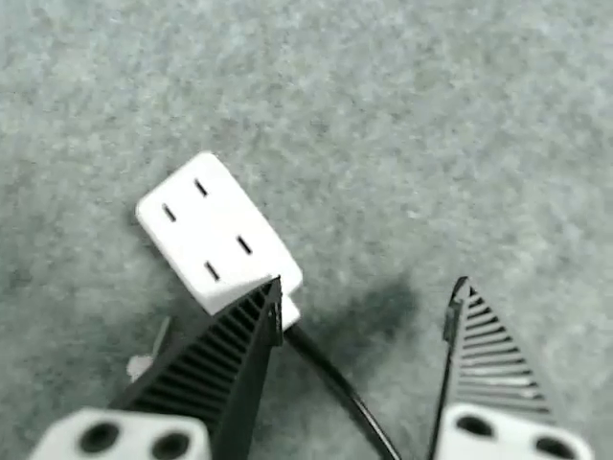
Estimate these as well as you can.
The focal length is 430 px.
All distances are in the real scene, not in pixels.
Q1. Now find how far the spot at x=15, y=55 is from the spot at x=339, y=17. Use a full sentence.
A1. Measured in 3D, the distance from the spot at x=339, y=17 to the spot at x=15, y=55 is 12.1 centimetres.

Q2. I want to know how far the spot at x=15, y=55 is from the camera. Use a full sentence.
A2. In camera coordinates, the spot at x=15, y=55 has a depth of 16.2 centimetres.

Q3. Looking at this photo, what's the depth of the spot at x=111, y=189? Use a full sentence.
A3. The distance between the lens and the spot at x=111, y=189 is 15.1 centimetres.

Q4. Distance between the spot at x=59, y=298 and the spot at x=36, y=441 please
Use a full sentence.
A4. The spot at x=59, y=298 and the spot at x=36, y=441 are 4.7 centimetres apart.

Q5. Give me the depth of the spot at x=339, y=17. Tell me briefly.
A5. The spot at x=339, y=17 sits 15.1 centimetres from the camera.

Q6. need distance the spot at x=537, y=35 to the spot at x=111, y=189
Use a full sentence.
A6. The distance of the spot at x=537, y=35 from the spot at x=111, y=189 is about 15.2 centimetres.

